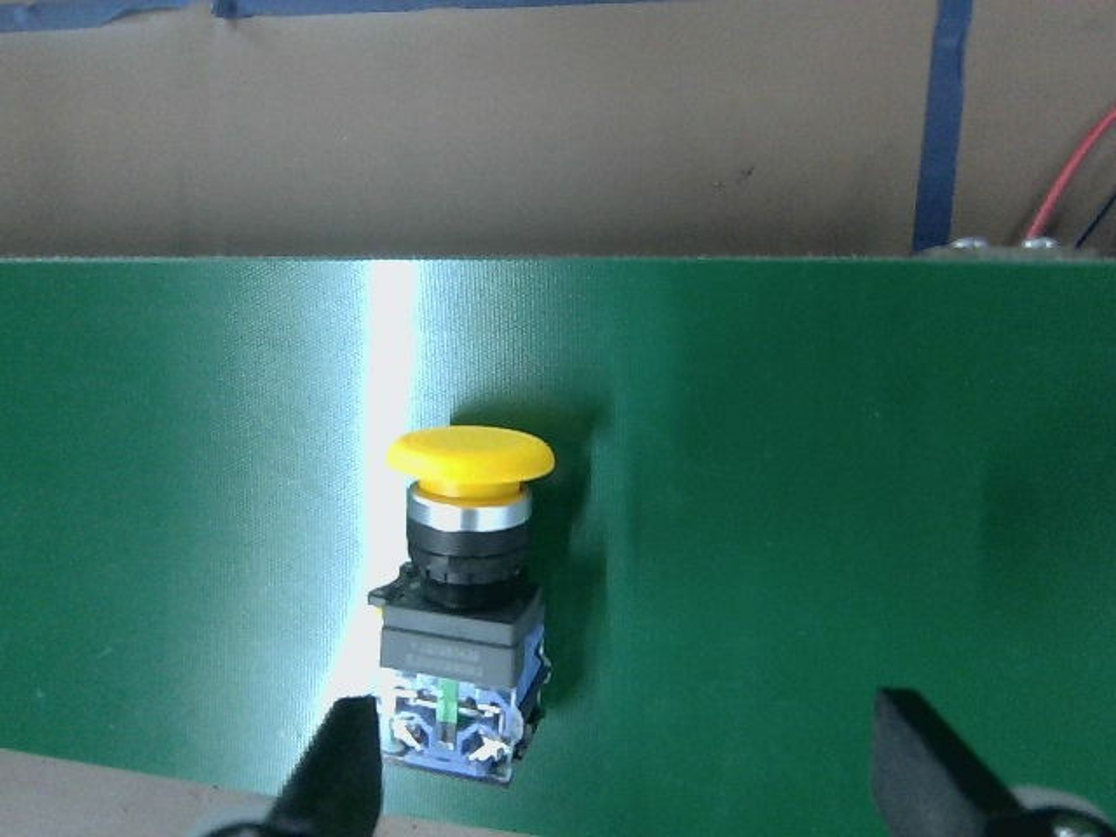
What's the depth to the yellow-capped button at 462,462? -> Somewhere near 17.6 centimeters.
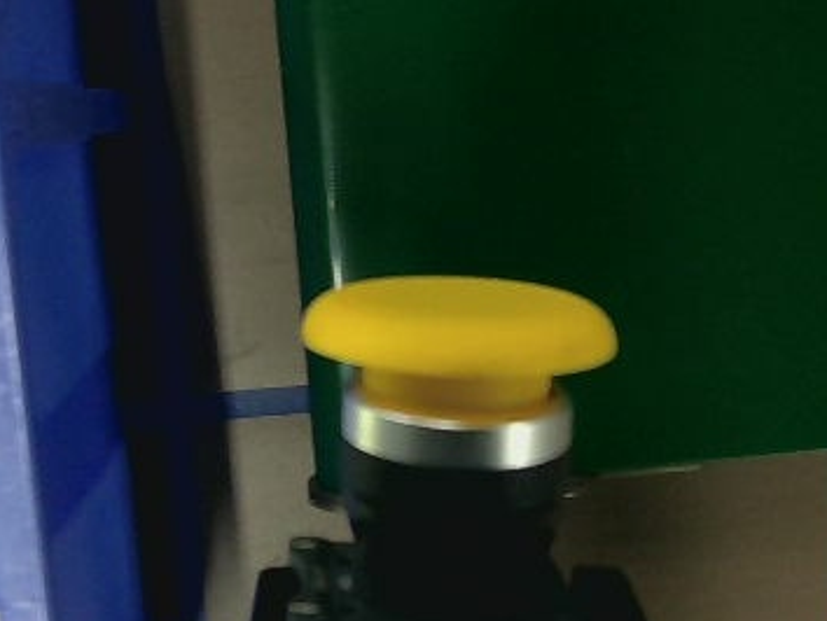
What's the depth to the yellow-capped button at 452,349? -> Somewhere near 14.4 centimeters.
